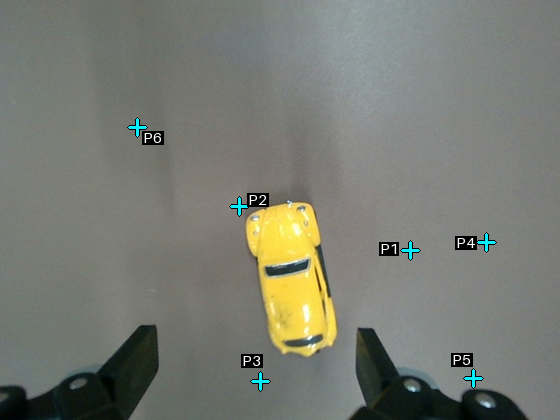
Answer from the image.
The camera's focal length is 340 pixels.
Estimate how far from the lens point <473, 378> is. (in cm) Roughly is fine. 24 cm
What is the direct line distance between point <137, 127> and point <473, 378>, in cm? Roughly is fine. 30 cm
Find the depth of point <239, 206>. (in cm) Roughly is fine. 24 cm
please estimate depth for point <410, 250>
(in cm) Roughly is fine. 23 cm
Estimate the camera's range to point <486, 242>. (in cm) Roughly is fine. 23 cm
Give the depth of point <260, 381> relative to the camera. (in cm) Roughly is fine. 25 cm
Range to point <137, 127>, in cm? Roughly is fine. 23 cm
